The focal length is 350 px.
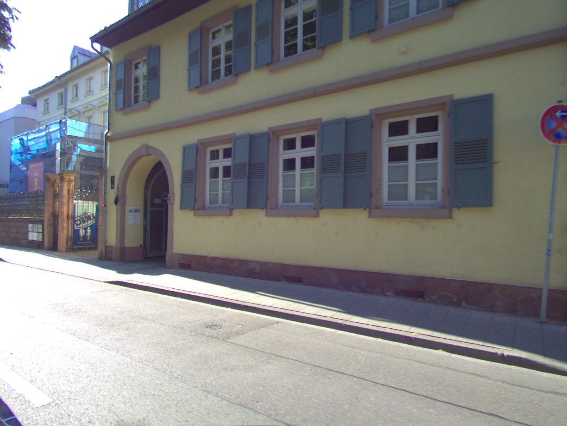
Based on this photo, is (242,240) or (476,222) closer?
(476,222)

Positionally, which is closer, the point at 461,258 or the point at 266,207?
the point at 461,258

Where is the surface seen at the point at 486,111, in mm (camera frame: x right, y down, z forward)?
(3444, -1684, 6251)

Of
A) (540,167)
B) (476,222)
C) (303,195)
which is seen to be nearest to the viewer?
(540,167)

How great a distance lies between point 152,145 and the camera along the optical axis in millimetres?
11420

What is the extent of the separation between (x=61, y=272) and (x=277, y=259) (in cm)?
747

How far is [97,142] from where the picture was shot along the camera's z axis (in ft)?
71.1

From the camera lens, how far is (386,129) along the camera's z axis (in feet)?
24.0

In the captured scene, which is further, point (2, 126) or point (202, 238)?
point (2, 126)

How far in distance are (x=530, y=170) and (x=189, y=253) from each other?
8169mm

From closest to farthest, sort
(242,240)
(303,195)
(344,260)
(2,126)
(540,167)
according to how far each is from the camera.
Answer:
(540,167), (344,260), (303,195), (242,240), (2,126)

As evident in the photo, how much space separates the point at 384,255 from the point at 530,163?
2.78m

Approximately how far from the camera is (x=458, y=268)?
6340mm

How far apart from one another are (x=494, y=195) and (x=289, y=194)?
4.27m

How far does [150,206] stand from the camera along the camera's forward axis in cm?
1337

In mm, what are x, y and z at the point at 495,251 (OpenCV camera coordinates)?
(3471, 614, 6055)

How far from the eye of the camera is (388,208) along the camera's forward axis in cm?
729

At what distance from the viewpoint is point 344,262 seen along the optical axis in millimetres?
7513

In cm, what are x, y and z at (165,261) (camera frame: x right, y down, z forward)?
(-451, 180, 1320)

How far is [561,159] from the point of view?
5.63 m

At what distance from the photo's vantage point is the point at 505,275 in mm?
5952

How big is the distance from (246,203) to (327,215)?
2285 mm

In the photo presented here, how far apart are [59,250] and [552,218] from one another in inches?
659
